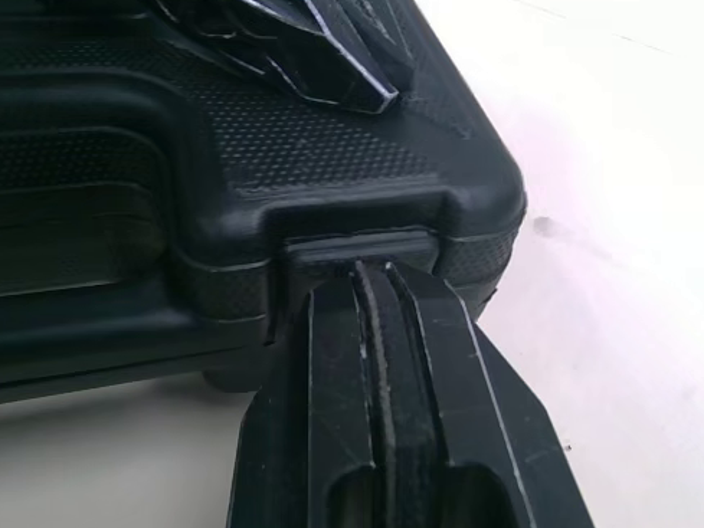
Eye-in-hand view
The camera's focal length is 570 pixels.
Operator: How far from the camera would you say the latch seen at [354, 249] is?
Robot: 3.7in
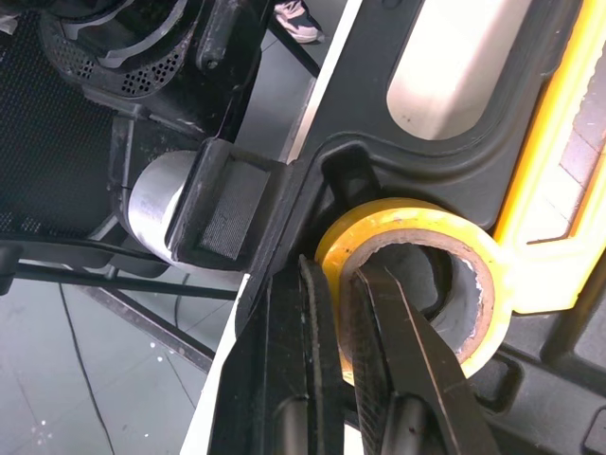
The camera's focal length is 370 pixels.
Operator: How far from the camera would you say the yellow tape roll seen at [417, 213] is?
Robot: 3.4in
